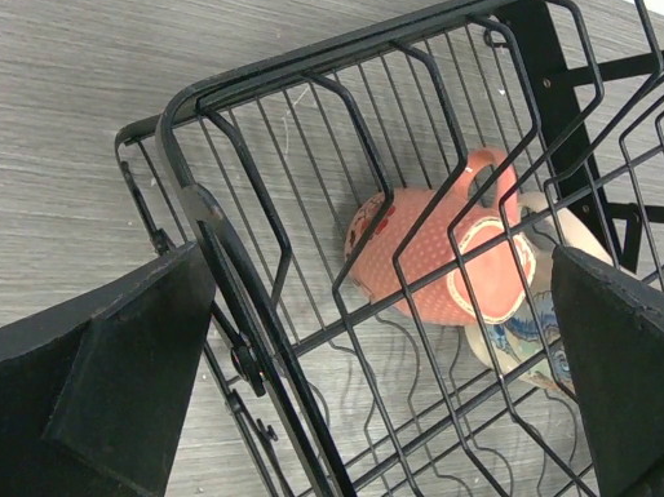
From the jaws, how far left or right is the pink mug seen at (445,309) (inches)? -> Maybe 1.2 inches right.
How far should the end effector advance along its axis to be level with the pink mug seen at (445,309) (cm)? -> Around 6.1 centimeters to go.
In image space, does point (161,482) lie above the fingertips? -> No.
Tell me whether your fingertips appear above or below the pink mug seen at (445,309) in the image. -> The fingertips appear above the pink mug seen at (445,309) in the image.
